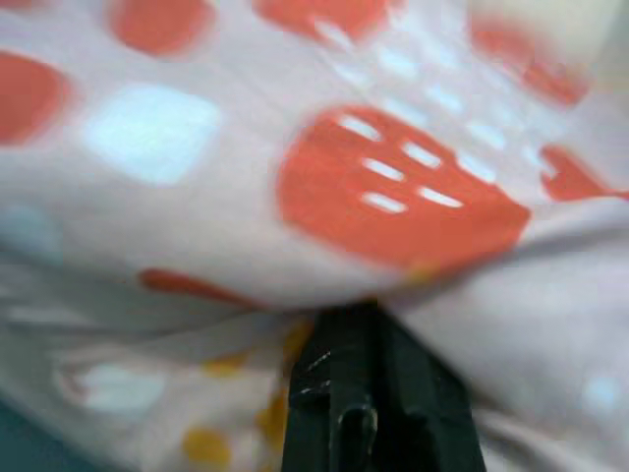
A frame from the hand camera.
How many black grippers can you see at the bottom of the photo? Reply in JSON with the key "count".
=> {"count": 1}
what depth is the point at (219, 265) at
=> 6.9 cm
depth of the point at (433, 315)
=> 6.9 cm
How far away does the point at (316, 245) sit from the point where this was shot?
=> 6.5 cm
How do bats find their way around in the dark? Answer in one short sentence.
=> Many bats make high-pitched sounds and listen for the echoes.
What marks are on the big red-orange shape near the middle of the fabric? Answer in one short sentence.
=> It has short white dashes on it.
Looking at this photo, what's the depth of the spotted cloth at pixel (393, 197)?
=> 7.2 cm
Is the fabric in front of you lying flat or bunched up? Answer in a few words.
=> Bunched up, with folds
